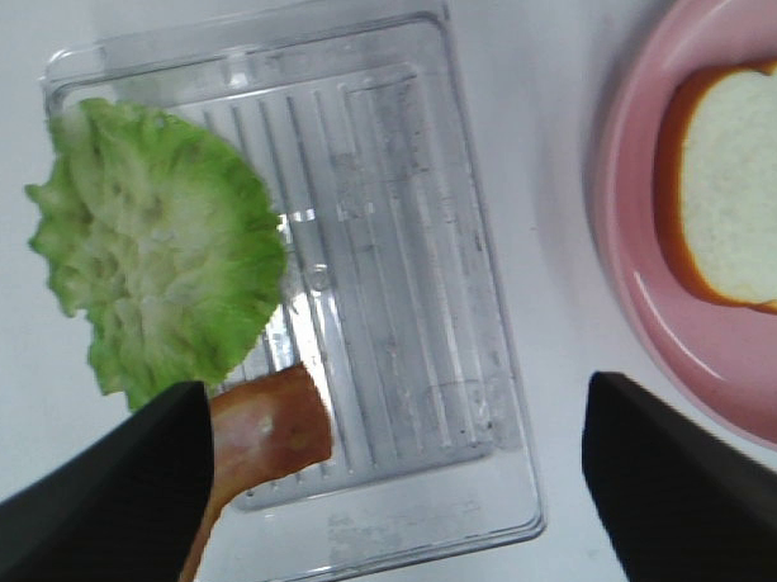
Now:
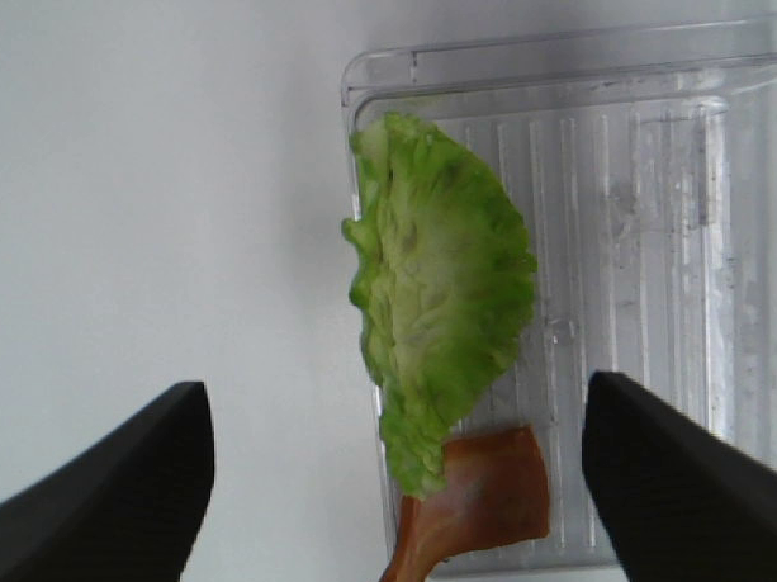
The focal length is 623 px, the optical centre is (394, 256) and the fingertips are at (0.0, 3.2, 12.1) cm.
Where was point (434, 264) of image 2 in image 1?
[187, 231]
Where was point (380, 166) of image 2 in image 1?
[81, 143]
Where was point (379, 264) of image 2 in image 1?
[86, 225]
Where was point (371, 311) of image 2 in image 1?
[71, 262]
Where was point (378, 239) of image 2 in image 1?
[80, 202]
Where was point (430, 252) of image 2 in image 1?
[182, 221]
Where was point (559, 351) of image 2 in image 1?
[320, 296]
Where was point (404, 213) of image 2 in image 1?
[142, 188]
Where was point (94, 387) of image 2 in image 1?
out of view
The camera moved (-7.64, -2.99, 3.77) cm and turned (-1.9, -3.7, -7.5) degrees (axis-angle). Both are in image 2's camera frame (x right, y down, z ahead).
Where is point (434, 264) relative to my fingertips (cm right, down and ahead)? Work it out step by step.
Same point in image 1: (187, 231)
Lens distortion: small
Corrected for the turn = (187, 231) rotated by (1.9, 3.7, 7.5) degrees = (236, 187)
Shift in x = 236 - 434 = -198 px
Pixels from centre = 236 - 394 = -158 px
Depth = (focal length · move right - pixels from centre · move ahead) / shift = (623 · (-7.64) - (-158) · 3.77) / (-198) = (-4759.72 - (-595.66)) / (-198) = -4164.06 / (-198) = 21.0 cm
Right of the camera = (x - centre x) · depth / focal length = (434 - 394) · 21.0 / 623 = 1.3 cm
Down from the camera = (y - centre y) · depth / focal length = (264 - 256) · 21.0 / 623 = 0.3 cm
Offset = (right, down, depth) - fingertips = (1.3, 0.3, 21.0) - (0.0, 3.2, 12.1) = (1.3, -2.9, 8.9) cm
Between the fingers? no
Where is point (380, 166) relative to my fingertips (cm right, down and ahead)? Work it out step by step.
Same point in image 1: (81, 143)
Lens distortion: small
Corrected for the turn = (81, 143) rotated by (1.9, 3.7, 7.5) degrees = (146, 89)
Shift in x = 146 - 380 = -234 px
Pixels from centre = 146 - 394 = -248 px
Depth = (focal length · move right - pixels from centre · move ahead) / shift = (623 · (-7.64) - (-248) · 3.77) / (-234) = (-4759.72 - (-934.96)) / (-234) = -3824.76 / (-234) = 16.3 cm
Right of the camera = (x - centre x) · depth / focal length = (380 - 394) · 16.3 / 623 = -0.4 cm
Down from the camera = (y - centre y) · depth / focal length = (166 - 256) · 16.3 / 623 = -2.4 cm
Offset = (right, down, depth) - fingertips = (-0.4, -2.4, 16.3) - (0.0, 3.2, 12.1) = (-0.4, -5.6, 4.2) cm
Between the fingers? no
